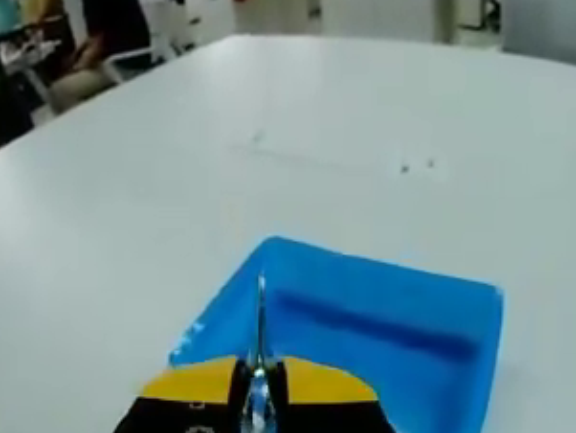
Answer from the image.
> depth from camera for the spot at (366, 133)
Tell me briefly.
It's 512 millimeters away.
> If I'm looking through this camera, how far away is the spot at (37, 345)? Tell me briefly.
Depth: 272 millimeters.
> I need to know which of the spot at (144, 46) and the spot at (341, 161) is farther from the camera. Tell me briefly.
I think the spot at (144, 46).
> How far into the scene is the spot at (295, 148), counting from the camera? Tell me briefly.
That's 498 millimeters.
> What depth does the camera see the spot at (544, 288) at? Tell me briefly.
The depth is 277 millimeters.
> dist the spot at (125, 305) to the spot at (295, 148)? Tell me briefly.
The distance is about 285 millimeters.
> Estimate the true distance between the spot at (37, 345) and the spot at (366, 133). Tell me briefly.
About 444 millimeters.
> How much is the distance from the spot at (144, 46) to the spot at (341, 161)? Tell me briefly.
Somewhere around 1805 millimeters.
